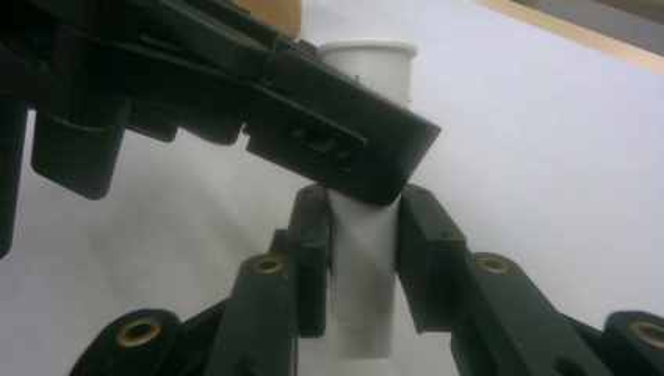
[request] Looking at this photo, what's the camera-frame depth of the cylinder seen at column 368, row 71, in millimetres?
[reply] about 75mm
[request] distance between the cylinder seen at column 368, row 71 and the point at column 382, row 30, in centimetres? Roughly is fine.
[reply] about 27cm
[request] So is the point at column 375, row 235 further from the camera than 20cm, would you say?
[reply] no
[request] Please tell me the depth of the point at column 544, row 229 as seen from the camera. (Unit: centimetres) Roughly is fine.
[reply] about 18cm
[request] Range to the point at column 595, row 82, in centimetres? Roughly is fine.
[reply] about 27cm
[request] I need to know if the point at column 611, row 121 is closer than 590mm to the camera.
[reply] yes
